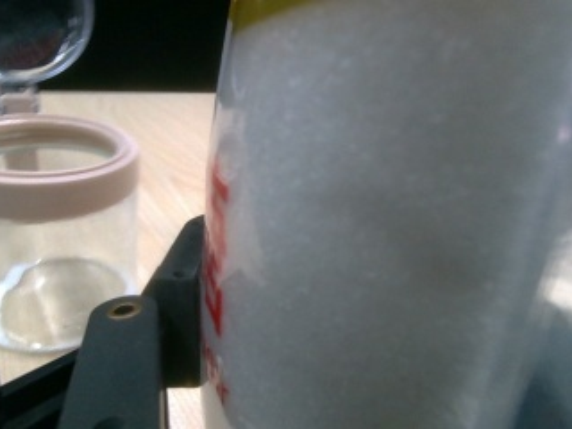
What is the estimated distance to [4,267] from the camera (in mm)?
151

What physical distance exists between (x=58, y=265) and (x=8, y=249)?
0.020 metres

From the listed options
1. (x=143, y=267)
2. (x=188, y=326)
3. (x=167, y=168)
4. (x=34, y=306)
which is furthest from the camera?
(x=167, y=168)

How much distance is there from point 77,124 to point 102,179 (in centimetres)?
5.1

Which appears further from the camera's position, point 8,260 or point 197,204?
point 197,204

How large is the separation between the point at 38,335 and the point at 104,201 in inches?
2.86

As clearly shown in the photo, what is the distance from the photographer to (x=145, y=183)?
33.7 centimetres

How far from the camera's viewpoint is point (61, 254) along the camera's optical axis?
0.517ft

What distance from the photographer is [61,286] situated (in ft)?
0.543

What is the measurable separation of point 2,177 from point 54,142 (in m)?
0.056

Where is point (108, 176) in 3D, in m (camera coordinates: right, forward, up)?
(-0.072, 0.155, 0.016)

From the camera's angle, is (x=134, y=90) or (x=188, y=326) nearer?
(x=188, y=326)

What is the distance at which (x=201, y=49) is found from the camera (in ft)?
2.110

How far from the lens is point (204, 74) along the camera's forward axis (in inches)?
26.22

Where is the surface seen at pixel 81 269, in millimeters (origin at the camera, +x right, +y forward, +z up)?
(-90, 168, -24)

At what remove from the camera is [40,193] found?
137mm

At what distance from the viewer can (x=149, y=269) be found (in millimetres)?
242

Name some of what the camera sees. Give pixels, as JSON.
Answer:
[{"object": "pouch", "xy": [395, 222]}]
